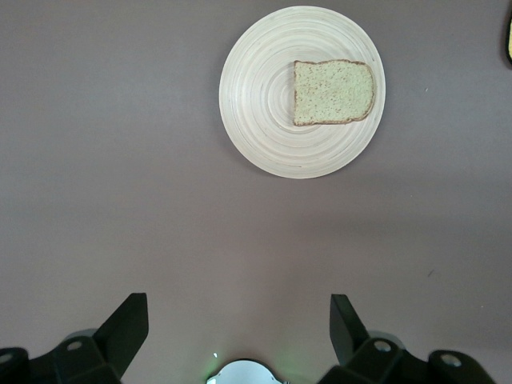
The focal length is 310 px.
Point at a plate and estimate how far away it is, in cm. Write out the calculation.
Position in the image: (305, 34)
Endpoints: (219, 92), (385, 92)
Apparent size = 385 - 219 = 166 px
Real size: about 30.3 cm
Depth = focal length * real size / apparent size = 310 * 30.3 / 166 = 56.6 cm
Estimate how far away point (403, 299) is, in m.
0.68
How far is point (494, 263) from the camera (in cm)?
64.7
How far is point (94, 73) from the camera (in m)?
0.61
